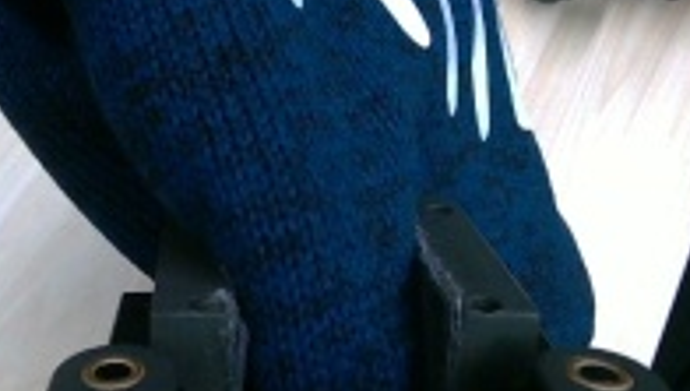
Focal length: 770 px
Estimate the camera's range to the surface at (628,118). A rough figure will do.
approx. 412mm

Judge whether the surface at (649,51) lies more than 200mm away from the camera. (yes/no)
yes

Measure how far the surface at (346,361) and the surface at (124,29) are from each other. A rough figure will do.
approx. 44mm

